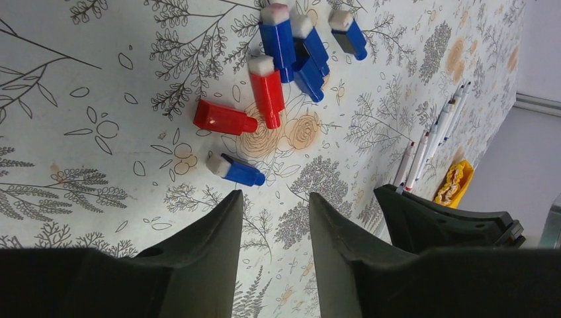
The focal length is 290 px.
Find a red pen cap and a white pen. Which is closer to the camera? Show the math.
Red pen cap: pixel (219, 118), depth ≈ 14.0 cm
White pen: pixel (421, 148), depth ≈ 37.3 cm
Depths: 14.0 < 37.3
Closer to the camera: red pen cap
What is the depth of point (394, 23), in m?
0.227
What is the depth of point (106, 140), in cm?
12.1
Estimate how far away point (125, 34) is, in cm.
11.0
